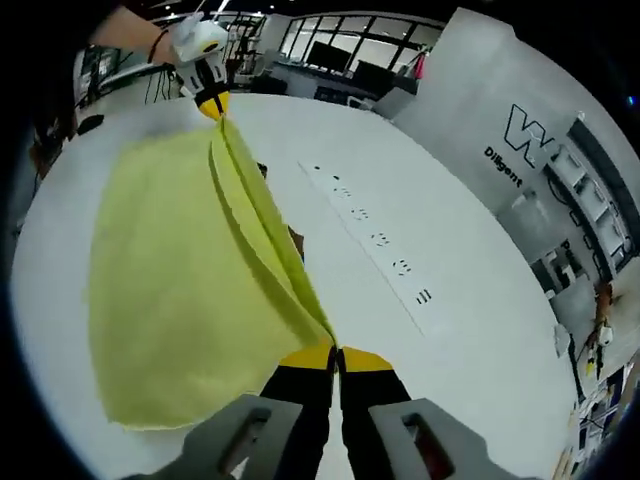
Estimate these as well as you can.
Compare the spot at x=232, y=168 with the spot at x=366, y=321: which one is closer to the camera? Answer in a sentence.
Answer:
Looking at the spot at x=232, y=168 and the spot at x=366, y=321, the camera sits closer to the spot at x=366, y=321.
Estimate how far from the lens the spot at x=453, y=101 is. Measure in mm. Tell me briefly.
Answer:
The depth of the spot at x=453, y=101 is 1572 millimeters.
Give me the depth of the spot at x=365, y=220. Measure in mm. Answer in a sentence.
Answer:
Seen from the camera, the spot at x=365, y=220 lies at a depth of 257 millimeters.
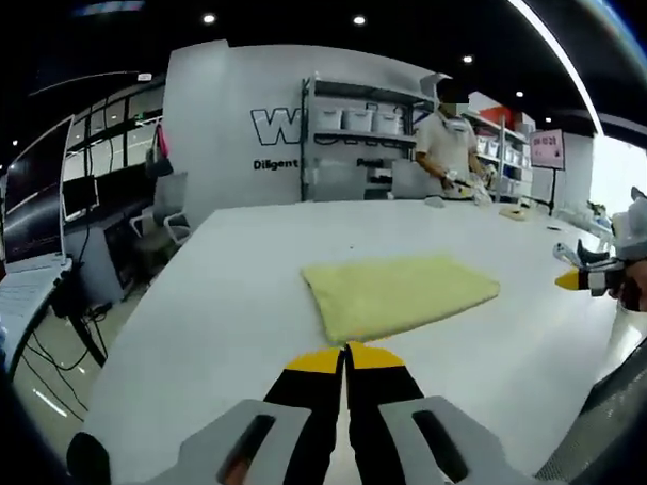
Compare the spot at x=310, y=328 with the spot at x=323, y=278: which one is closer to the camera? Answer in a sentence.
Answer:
Looking at the spot at x=310, y=328 and the spot at x=323, y=278, the camera sits closer to the spot at x=310, y=328.
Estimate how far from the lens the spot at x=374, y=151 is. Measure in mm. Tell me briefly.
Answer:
The depth of the spot at x=374, y=151 is 2755 millimeters.
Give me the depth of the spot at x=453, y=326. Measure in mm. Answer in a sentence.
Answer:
Seen from the camera, the spot at x=453, y=326 lies at a depth of 277 millimeters.
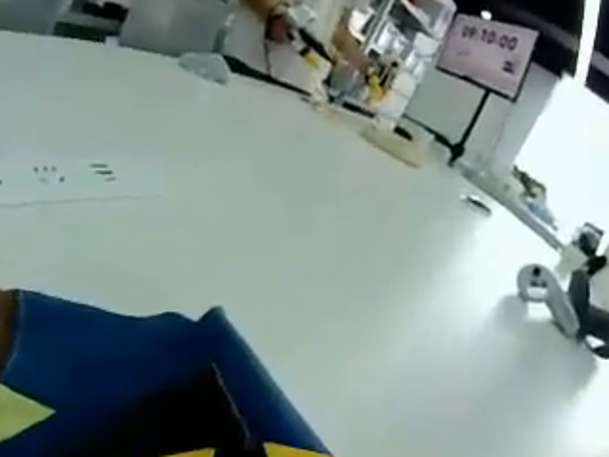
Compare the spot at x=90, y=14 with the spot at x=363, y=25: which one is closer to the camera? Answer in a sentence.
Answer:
Looking at the spot at x=90, y=14 and the spot at x=363, y=25, the camera sits closer to the spot at x=90, y=14.
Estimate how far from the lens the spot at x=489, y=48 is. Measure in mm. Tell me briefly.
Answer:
The depth of the spot at x=489, y=48 is 1649 millimeters.
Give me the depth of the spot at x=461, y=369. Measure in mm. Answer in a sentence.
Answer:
Seen from the camera, the spot at x=461, y=369 lies at a depth of 258 millimeters.
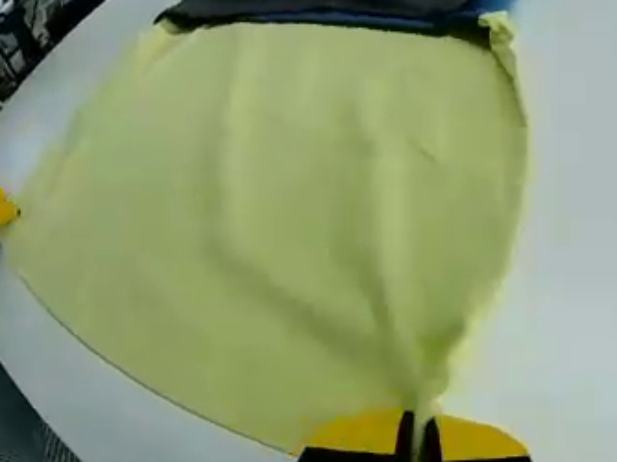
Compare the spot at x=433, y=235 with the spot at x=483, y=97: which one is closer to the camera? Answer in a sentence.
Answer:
Looking at the spot at x=433, y=235 and the spot at x=483, y=97, the camera sits closer to the spot at x=433, y=235.
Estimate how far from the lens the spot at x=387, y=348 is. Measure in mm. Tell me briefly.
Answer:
The depth of the spot at x=387, y=348 is 128 millimeters.
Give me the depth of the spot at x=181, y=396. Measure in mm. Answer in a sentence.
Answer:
Seen from the camera, the spot at x=181, y=396 lies at a depth of 141 millimeters.
